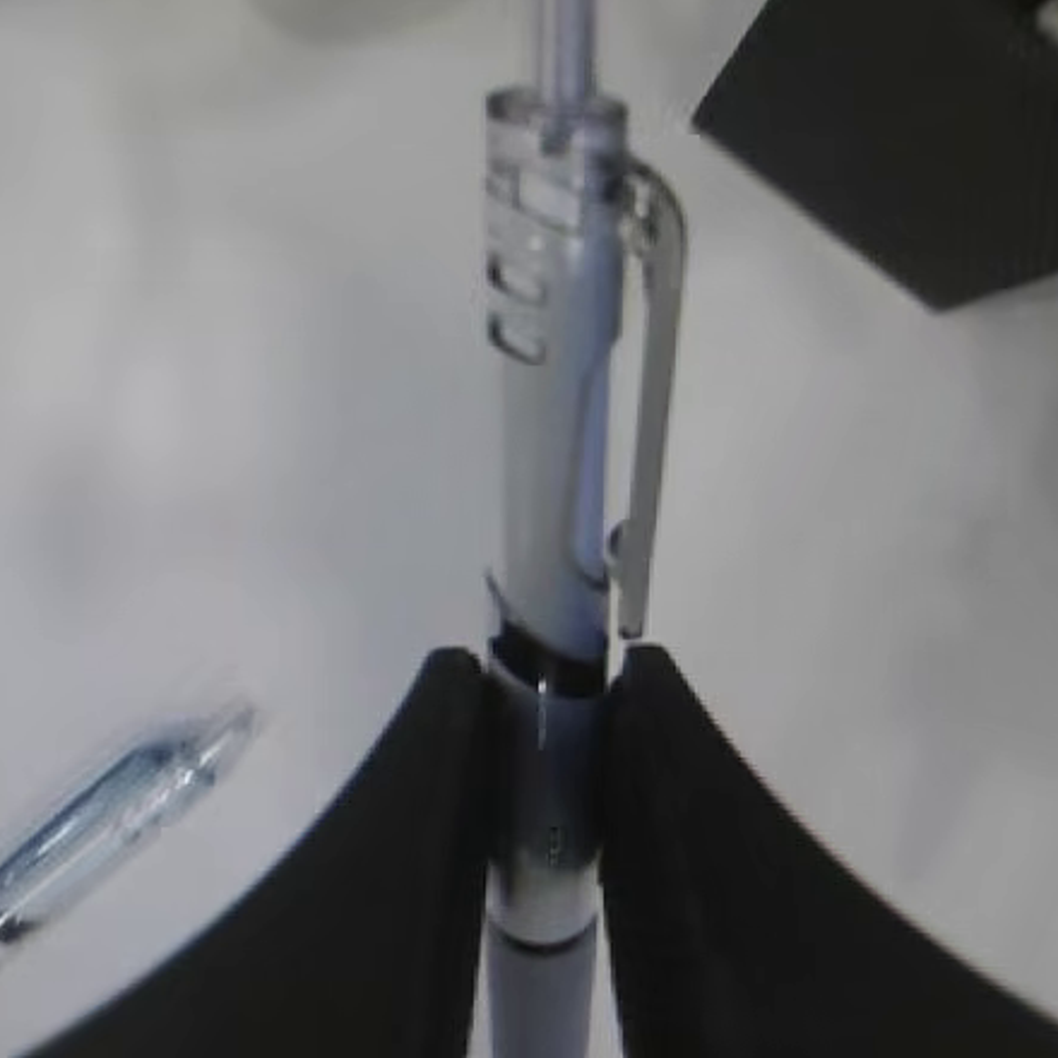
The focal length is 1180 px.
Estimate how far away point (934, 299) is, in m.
0.256
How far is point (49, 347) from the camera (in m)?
0.256
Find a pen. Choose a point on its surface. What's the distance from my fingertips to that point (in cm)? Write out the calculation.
Where the fingertips would meet: at (539, 682), depth: about 12.1 cm
Pen: at (164, 775), depth: about 25.3 cm
Forward = object depth - fingertip depth = 25.3 - 12.1 = 13.2 cm
Right of the fingertips: about -8.1 cm
Down from the fingertips: about 4.7 cm
Total distance = sqrt(forward^2 + right^2 + down^2) = sqrt(13.2^2 + (-8.1)^2 + 4.7^2) = 16.2 cm
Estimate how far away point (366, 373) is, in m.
0.260
